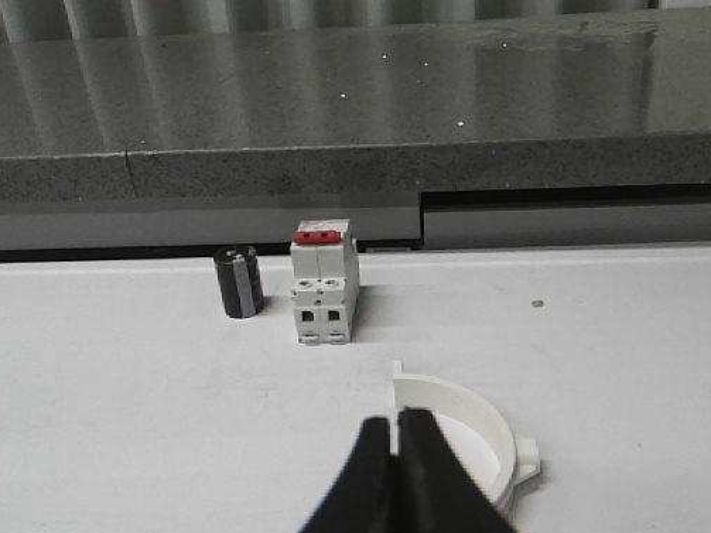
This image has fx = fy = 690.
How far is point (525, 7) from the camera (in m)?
1.082
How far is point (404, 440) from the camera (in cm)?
10.3
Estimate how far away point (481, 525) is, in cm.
7.9
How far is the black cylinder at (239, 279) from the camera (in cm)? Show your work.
Real size: about 5.1 cm
Endpoints: (232, 246), (247, 316)
Apparent size = sqrt((247 - 232)^2 + (316 - 246)^2) = 72 px
Depth = focal length * real size / apparent size = 690 * 5.1 / 72 = 48.9 cm
